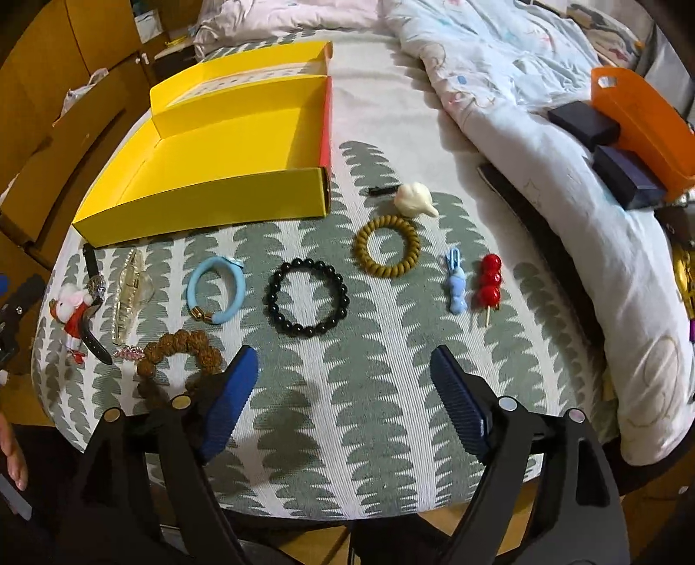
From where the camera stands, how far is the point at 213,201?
21.0cm

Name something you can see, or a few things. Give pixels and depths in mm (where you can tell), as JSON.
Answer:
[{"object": "black bead bracelet", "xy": [307, 296]}, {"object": "red three-ball skewer clip", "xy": [489, 281], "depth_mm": 204}, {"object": "pale quilt", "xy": [521, 130], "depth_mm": 225}, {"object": "small blue figure clip", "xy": [456, 287], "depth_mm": 205}, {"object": "olive coiled hair tie", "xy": [387, 246]}, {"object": "orange plastic basket", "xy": [642, 117]}]

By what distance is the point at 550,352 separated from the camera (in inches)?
7.29

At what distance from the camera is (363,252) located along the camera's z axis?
0.22 metres

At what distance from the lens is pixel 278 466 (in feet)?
0.53

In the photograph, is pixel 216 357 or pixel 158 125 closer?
pixel 216 357

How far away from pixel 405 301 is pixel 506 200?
20.2 centimetres

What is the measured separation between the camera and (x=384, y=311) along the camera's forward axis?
8.18 inches

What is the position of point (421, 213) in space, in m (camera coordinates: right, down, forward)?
(0.069, -0.058, 0.225)

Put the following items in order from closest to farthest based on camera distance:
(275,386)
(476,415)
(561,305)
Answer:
(476,415)
(275,386)
(561,305)

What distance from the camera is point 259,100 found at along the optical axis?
0.34 metres

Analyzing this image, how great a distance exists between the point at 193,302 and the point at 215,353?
0.05 m

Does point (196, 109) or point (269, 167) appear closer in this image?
point (269, 167)

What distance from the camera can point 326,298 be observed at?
0.707 feet

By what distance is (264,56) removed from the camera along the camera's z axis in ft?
1.46

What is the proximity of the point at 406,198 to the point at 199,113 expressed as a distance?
0.38 metres

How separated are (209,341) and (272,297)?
0.225 ft

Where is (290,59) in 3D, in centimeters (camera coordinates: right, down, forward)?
(-12.1, -50.4, 45.5)
